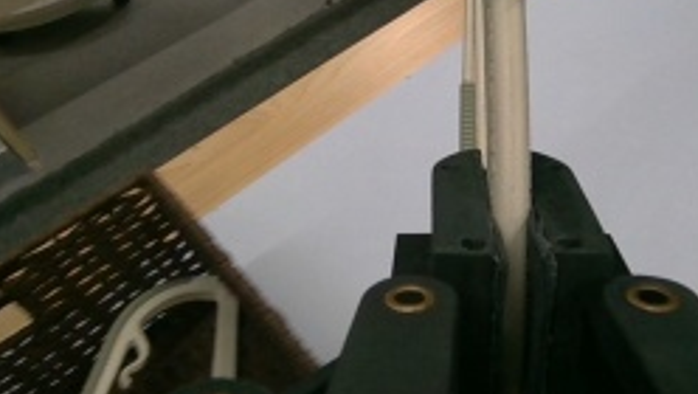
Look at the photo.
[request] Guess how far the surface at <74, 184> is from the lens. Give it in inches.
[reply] around 57.9 inches
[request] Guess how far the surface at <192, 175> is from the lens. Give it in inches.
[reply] around 21.2 inches
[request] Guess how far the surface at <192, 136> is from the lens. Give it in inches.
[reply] around 57.4 inches
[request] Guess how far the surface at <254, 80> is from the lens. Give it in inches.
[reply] around 60.9 inches
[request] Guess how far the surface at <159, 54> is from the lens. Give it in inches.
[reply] around 66.3 inches
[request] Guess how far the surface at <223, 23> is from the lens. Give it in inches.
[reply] around 67.6 inches
